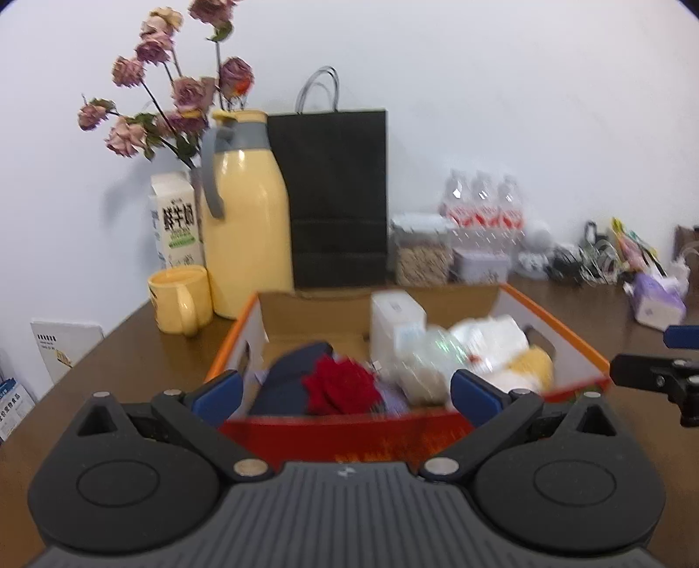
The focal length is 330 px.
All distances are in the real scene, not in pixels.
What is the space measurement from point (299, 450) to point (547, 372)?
224 mm

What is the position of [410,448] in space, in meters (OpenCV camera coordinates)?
(0.043, 0.106, 0.202)

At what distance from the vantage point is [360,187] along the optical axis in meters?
0.56

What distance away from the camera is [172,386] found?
0.32 metres

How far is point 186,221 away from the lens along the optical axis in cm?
53.0

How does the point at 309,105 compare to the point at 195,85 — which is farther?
the point at 309,105

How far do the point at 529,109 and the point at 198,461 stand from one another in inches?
33.76

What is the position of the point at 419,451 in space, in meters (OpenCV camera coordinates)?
(0.050, 0.111, 0.205)

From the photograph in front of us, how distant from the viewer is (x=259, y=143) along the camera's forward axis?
44.2 centimetres

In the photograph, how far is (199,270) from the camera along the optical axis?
485mm

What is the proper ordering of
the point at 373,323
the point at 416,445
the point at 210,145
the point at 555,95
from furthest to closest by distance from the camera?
the point at 555,95 > the point at 210,145 > the point at 373,323 > the point at 416,445

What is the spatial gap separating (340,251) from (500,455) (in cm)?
55.7

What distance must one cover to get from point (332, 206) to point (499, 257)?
1.121 ft

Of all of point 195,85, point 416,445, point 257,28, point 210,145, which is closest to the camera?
point 416,445

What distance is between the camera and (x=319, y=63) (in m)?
0.58

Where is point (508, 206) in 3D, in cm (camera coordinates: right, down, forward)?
(35.9, -19.1, 65.0)

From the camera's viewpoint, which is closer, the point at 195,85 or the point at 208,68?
the point at 195,85

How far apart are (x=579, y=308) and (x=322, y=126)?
1.921 feet

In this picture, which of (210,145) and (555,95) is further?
(555,95)

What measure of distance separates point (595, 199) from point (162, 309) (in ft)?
3.33

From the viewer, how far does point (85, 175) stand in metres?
0.63

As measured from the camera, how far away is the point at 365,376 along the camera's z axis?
24.5 cm

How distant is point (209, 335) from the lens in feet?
1.44
